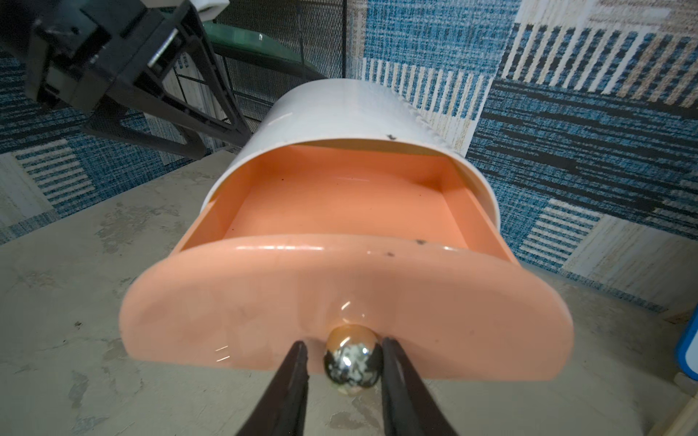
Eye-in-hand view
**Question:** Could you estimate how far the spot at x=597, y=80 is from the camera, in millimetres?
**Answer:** 311 mm.

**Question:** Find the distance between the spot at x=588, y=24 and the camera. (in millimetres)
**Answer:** 292 mm.

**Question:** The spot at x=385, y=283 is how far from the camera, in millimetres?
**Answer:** 74 mm.

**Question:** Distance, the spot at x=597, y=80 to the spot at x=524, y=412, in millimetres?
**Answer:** 383 mm.

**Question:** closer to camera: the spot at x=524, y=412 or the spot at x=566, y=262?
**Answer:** The spot at x=524, y=412.

